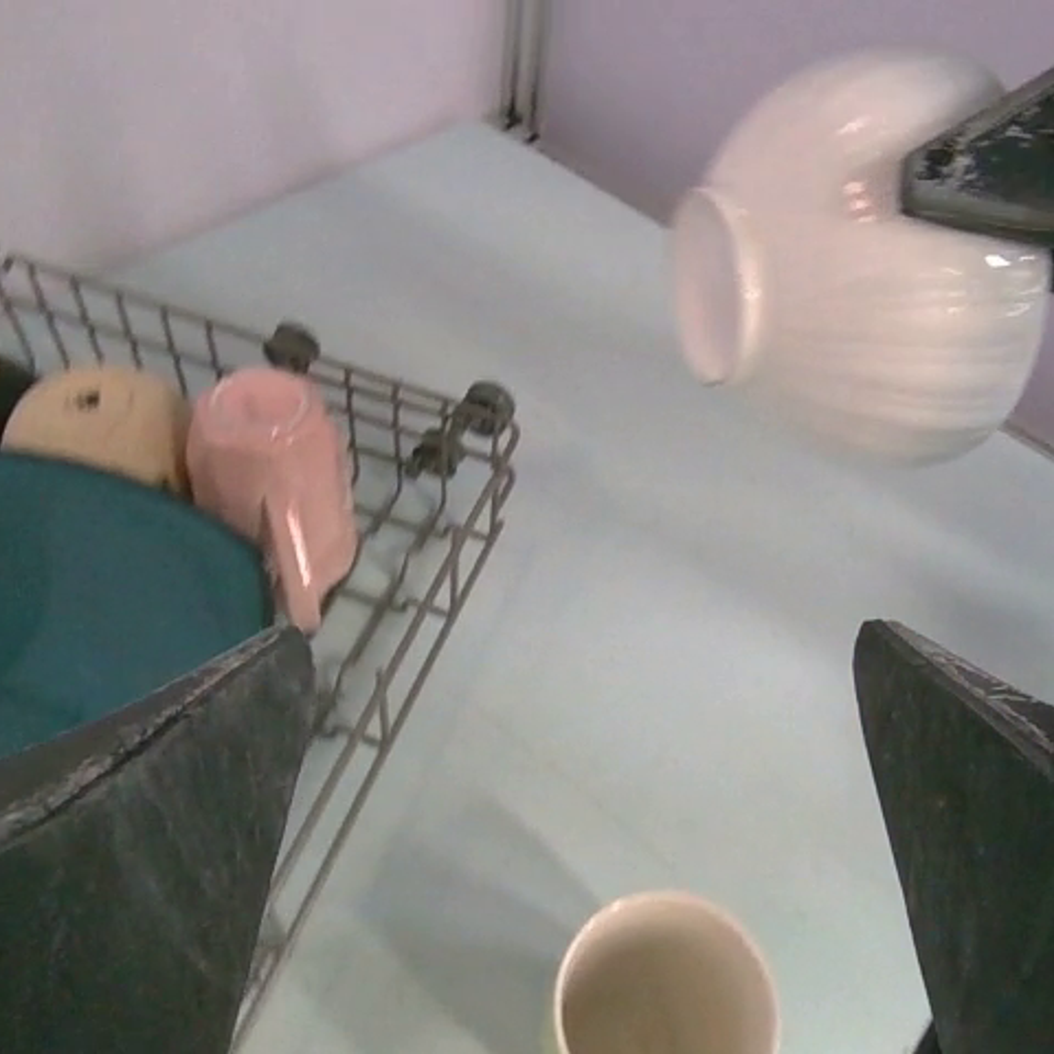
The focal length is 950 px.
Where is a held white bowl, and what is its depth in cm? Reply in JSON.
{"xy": [875, 275], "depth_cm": 22.2}
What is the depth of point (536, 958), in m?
0.430
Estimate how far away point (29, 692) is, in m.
0.410
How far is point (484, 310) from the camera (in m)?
0.703
